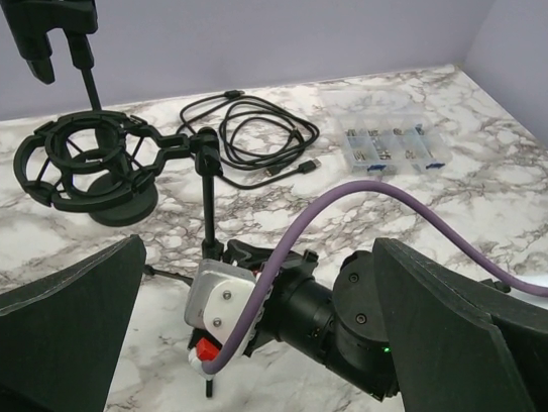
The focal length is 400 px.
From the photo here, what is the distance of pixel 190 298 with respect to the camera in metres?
0.257

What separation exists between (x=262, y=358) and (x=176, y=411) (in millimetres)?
117

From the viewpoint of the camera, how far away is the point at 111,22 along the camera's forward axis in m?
0.670

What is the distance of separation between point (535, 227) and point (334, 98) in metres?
0.470

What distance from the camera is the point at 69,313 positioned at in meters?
0.095

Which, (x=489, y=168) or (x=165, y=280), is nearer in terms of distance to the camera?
(x=165, y=280)

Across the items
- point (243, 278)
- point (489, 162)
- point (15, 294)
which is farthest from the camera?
point (489, 162)

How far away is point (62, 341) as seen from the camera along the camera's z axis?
93mm

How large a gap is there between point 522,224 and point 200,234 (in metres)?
0.565

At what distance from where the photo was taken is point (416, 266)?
0.361 ft

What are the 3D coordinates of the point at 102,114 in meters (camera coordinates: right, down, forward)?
(-0.133, -0.071, 0.304)

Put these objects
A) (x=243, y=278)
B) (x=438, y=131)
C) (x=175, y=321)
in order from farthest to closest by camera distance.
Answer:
(x=438, y=131)
(x=175, y=321)
(x=243, y=278)

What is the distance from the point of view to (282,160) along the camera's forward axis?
0.723 metres

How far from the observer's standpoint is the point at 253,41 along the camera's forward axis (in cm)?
79.2

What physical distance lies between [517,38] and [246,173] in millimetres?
726

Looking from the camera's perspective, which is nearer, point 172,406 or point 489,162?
point 172,406

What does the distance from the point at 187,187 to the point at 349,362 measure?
18.18 inches

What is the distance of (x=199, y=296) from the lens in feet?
0.838

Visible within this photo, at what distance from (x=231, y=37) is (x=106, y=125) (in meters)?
0.539

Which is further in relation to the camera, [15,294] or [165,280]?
[165,280]

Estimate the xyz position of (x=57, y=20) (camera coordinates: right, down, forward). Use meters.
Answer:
(-0.220, -0.188, 0.396)

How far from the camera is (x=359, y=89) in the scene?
913 millimetres

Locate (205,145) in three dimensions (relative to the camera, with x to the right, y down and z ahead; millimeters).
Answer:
(-52, -45, 298)
